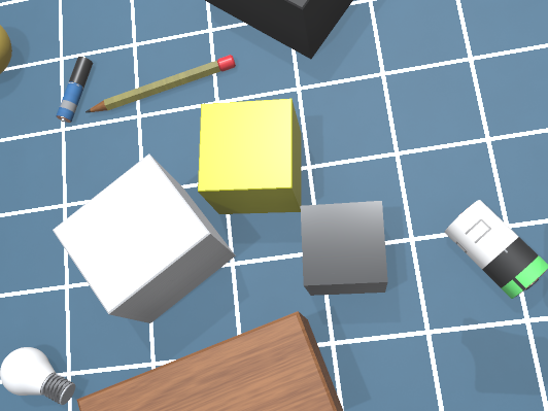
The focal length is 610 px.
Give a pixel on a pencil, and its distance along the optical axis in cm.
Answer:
[165,84], 39.4 cm

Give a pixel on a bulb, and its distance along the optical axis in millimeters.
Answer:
(34, 376), 340 millimeters

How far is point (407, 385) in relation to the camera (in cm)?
33.2

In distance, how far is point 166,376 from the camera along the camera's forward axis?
0.30 metres

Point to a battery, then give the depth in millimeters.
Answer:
[497,249], 319 millimeters

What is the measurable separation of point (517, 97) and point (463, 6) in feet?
0.23

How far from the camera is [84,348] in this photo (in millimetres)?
364

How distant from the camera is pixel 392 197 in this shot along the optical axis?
1.183 feet

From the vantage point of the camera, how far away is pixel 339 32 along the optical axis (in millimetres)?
394

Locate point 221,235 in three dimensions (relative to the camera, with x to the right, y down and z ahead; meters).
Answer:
(-0.032, 0.018, 0.370)

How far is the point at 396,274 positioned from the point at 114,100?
210mm

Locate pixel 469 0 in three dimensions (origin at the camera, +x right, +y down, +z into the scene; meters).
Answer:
(0.122, -0.128, 0.386)

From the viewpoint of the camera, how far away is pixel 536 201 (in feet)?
1.14

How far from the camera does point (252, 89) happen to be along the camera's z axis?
1.287 feet

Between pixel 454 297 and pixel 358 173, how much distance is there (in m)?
0.09

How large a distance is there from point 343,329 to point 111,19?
0.861 feet

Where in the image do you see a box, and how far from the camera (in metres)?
(142, 243), 0.308 metres

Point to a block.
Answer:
(343, 248)

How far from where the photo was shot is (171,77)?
0.39 metres
